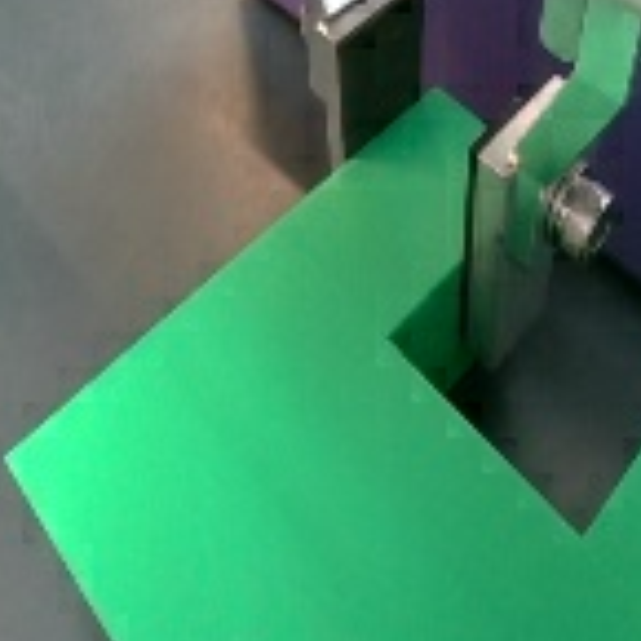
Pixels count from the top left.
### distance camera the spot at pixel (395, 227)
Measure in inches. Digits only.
5.4

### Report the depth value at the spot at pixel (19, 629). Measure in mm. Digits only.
133

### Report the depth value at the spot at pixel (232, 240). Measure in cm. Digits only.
18.1

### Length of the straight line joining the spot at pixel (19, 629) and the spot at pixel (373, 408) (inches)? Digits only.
3.0

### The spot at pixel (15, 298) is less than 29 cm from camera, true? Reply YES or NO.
YES.

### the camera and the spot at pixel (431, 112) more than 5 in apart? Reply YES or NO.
YES.

